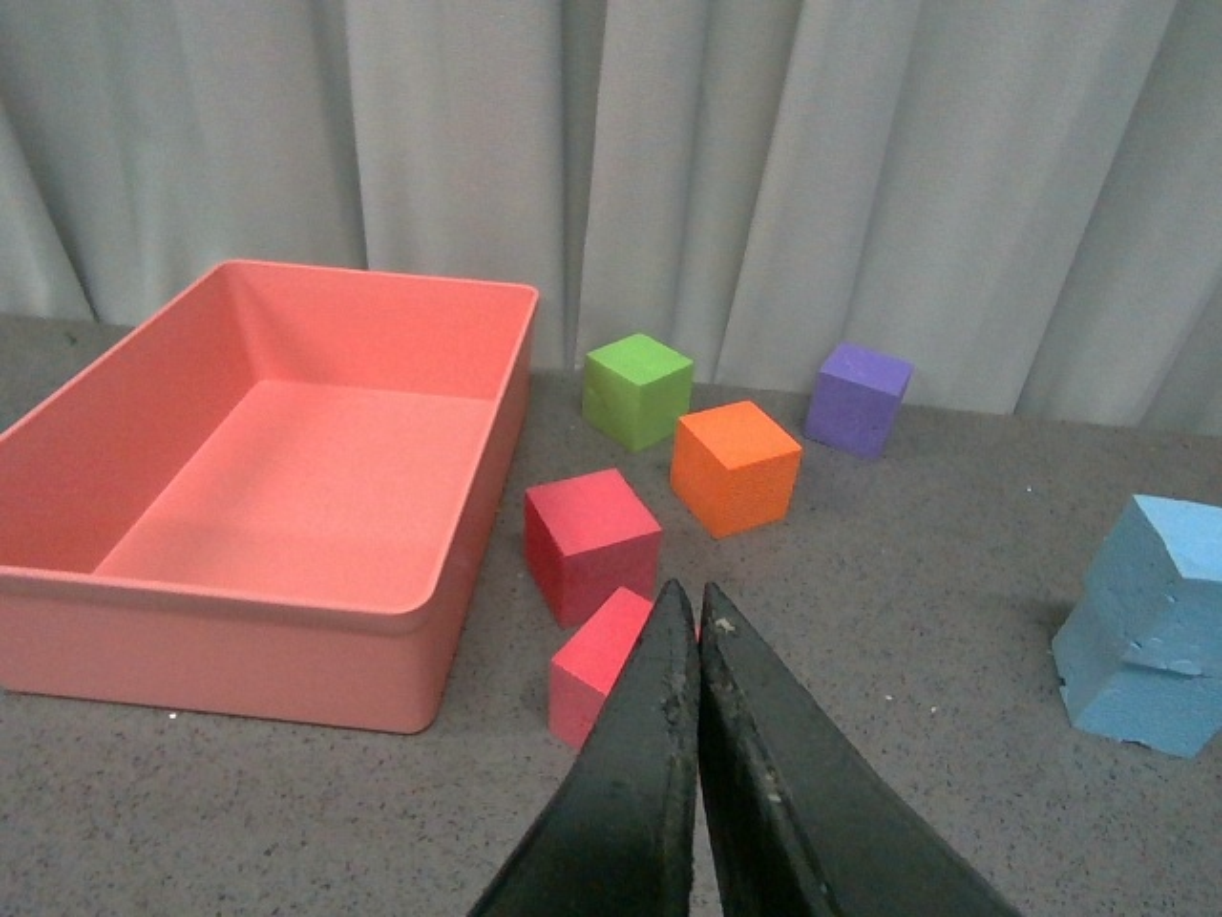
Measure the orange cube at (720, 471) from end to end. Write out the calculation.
Real size ≈ 9.2 cm
Edges: (673, 483), (801, 451)
Apparent size = √((801 − 673)² + (483 − 451)²) = 132 px
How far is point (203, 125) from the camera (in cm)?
57.2
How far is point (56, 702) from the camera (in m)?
0.38
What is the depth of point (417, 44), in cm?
54.1
